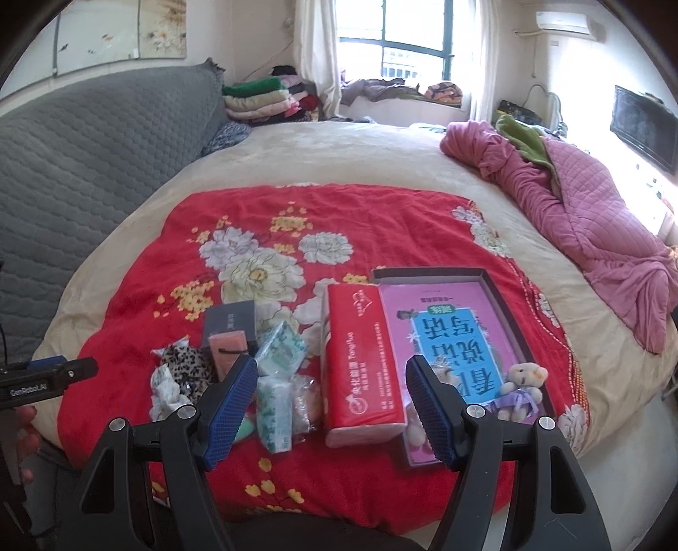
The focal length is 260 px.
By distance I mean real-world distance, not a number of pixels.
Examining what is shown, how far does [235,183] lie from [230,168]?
0.189 meters

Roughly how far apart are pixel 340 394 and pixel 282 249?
1.179ft

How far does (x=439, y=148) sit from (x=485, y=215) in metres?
0.723

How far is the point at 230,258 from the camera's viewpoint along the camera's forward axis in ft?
1.647

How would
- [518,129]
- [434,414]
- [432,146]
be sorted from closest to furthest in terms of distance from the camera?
1. [434,414]
2. [518,129]
3. [432,146]

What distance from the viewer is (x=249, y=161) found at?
92.8 cm

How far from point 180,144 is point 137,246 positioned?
758 millimetres

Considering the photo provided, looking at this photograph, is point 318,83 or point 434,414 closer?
point 434,414

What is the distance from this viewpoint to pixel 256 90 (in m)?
1.402

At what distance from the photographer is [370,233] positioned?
553 millimetres

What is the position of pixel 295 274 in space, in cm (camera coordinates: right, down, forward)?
(-6.8, -2.8, 46.2)

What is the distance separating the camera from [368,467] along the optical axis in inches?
9.48

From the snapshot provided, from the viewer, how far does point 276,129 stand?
140.2 centimetres

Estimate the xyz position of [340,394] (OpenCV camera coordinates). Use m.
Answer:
(0.006, 0.095, 0.227)

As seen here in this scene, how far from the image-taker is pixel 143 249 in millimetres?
528

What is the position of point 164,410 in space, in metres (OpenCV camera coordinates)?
(-0.203, 0.144, 0.241)

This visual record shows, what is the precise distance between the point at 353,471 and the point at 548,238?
808mm

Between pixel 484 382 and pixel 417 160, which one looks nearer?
pixel 484 382

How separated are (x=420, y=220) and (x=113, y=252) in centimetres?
79.9

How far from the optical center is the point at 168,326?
367mm

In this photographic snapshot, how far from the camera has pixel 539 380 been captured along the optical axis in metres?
0.256

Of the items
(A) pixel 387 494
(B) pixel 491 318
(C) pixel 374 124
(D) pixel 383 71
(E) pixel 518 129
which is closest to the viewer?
(A) pixel 387 494

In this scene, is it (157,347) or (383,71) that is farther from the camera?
(383,71)
